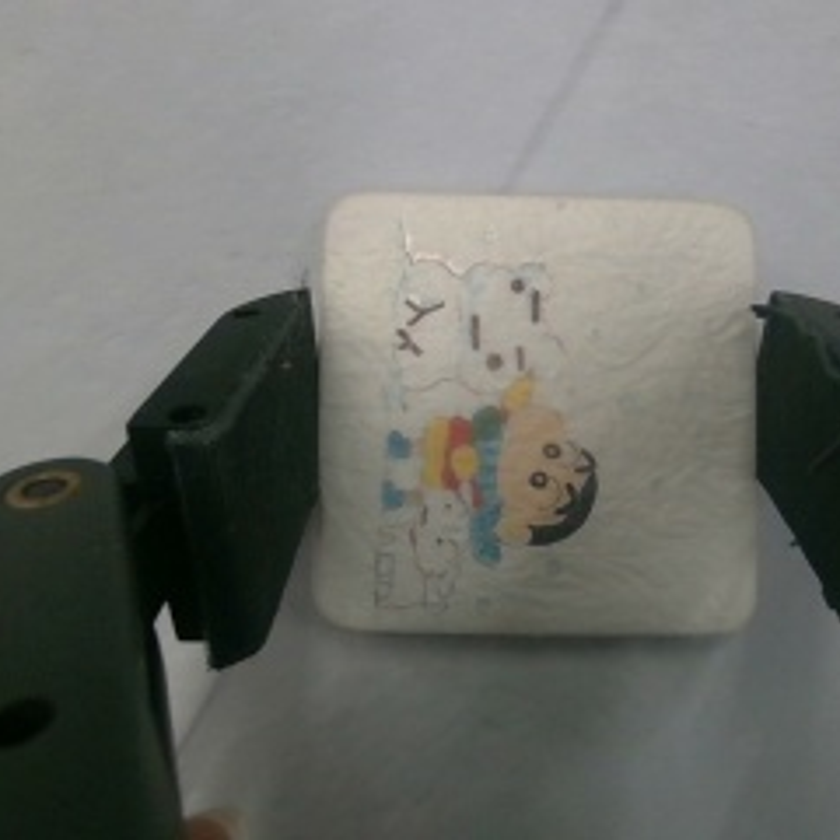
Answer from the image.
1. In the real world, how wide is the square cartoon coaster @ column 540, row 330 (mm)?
About 51 mm
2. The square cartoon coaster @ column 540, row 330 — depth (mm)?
About 89 mm
